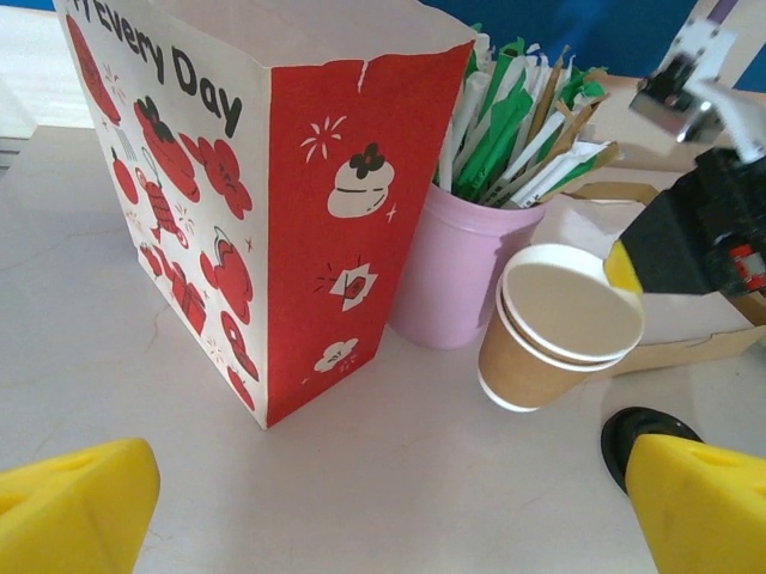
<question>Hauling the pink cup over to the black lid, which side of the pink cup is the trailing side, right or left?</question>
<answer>left</answer>
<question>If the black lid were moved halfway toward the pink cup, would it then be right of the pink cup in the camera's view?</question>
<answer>yes</answer>
